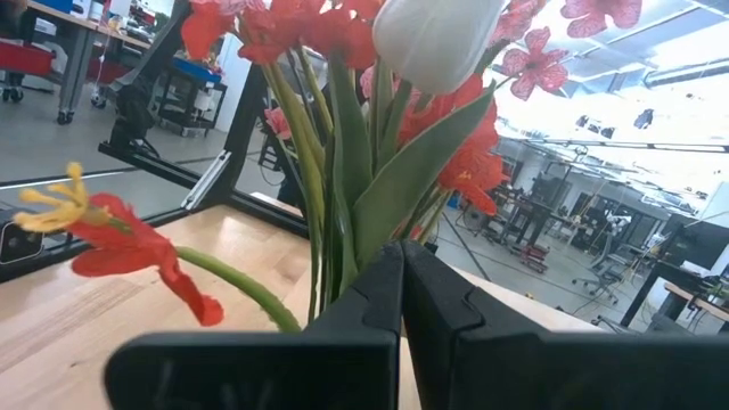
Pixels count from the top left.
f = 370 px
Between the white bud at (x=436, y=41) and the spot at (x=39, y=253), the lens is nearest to the white bud at (x=436, y=41).
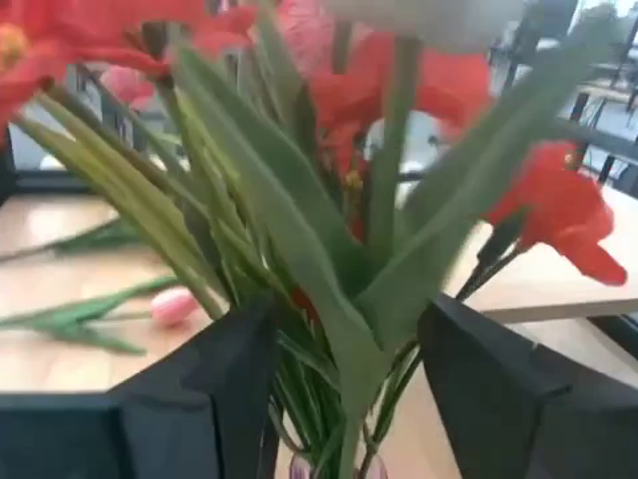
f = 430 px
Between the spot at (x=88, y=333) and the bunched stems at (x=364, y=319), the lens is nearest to the bunched stems at (x=364, y=319).
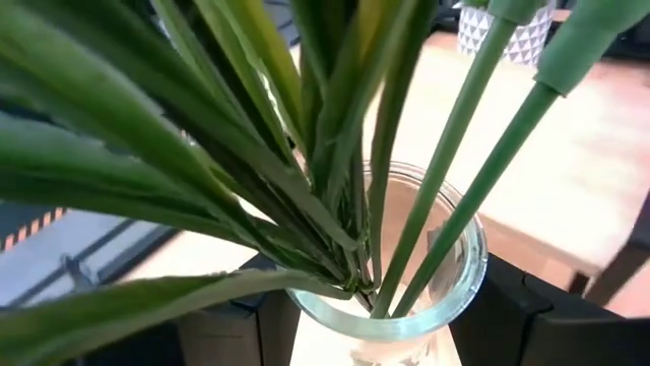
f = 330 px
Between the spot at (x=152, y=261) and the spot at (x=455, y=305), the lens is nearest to the spot at (x=455, y=305).
